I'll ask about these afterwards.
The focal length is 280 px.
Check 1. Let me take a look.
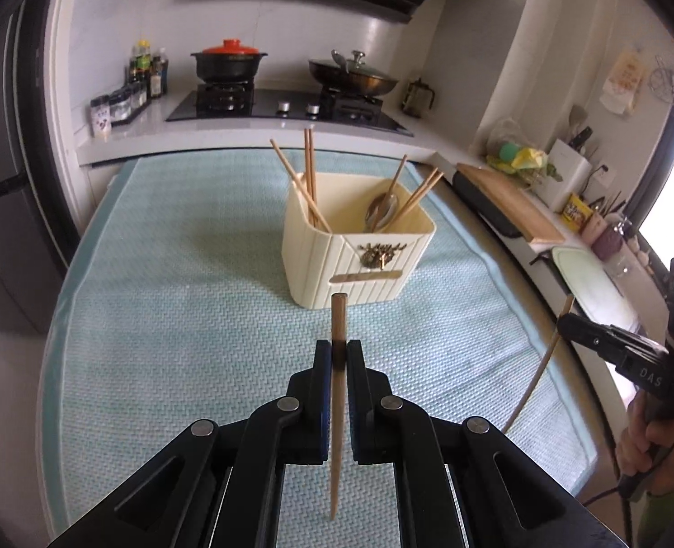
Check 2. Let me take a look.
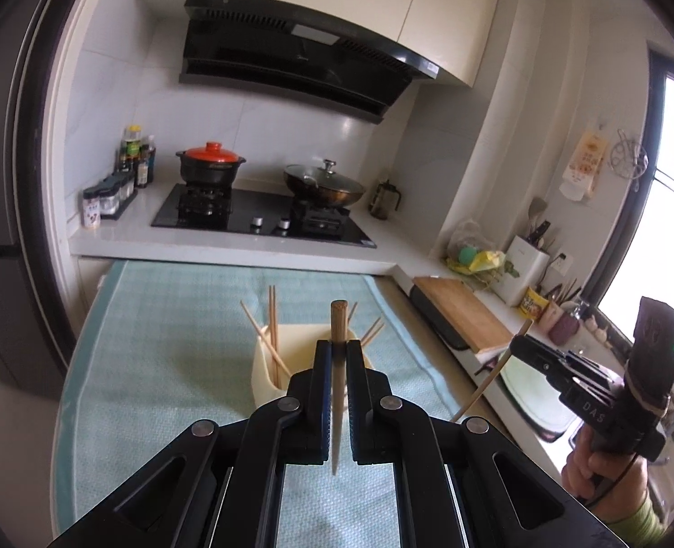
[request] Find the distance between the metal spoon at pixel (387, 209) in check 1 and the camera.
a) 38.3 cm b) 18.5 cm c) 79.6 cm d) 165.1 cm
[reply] a
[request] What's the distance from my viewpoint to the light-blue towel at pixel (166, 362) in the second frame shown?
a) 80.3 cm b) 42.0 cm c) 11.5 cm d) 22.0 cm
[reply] b
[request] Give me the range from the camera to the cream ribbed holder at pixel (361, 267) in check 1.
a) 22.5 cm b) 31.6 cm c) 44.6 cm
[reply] b
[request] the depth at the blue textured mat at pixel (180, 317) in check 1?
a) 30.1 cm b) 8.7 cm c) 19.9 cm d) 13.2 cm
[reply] a
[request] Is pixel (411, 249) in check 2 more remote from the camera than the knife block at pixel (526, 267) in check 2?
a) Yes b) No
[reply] a
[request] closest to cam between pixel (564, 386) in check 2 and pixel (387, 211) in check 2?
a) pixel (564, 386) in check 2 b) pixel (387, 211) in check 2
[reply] a
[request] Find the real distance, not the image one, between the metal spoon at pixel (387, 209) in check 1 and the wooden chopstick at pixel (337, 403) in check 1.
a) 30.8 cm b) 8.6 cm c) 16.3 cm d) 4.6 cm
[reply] a
